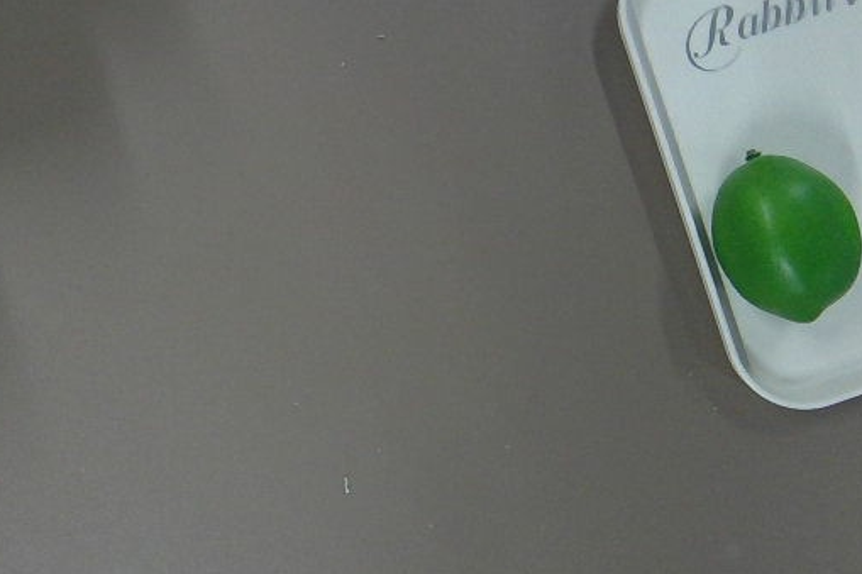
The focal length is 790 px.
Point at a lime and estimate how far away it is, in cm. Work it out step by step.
Location: (784, 237)
Edges: (744, 299), (825, 176)
Apparent size = √((825 − 744)² + (299 − 176)²) = 147 px
True size ≈ 5.9 cm
Distance = focal length × true size / apparent size = 790 × 5.9 / 147 = 31.7 cm
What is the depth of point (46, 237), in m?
0.364
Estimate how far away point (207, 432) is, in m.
0.363
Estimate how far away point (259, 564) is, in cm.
36.3
